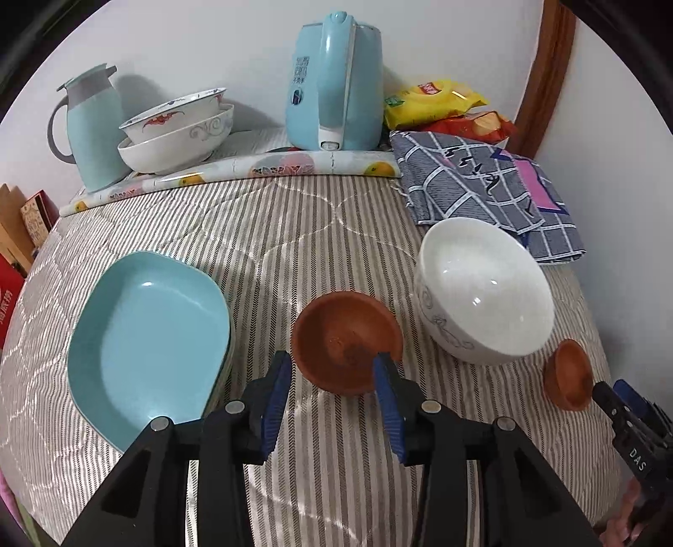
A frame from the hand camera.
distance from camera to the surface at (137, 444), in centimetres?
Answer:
5.1 cm
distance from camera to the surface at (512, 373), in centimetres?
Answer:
17.6 cm
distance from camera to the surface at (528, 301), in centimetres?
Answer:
16.7 cm
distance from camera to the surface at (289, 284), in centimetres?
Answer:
21.4 cm
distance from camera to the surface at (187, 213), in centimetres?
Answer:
26.2 cm
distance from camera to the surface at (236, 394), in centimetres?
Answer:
16.3 cm
